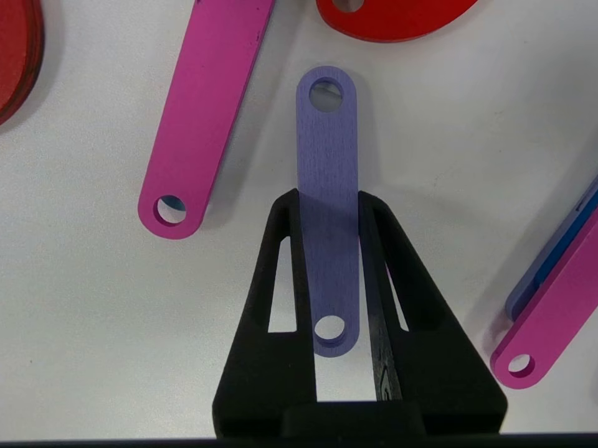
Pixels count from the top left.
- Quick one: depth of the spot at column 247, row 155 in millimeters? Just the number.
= 129
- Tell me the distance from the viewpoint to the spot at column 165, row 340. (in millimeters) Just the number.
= 144
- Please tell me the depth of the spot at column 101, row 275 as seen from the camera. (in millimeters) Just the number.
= 137
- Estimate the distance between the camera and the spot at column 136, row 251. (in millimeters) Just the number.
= 135
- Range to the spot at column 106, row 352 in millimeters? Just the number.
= 145
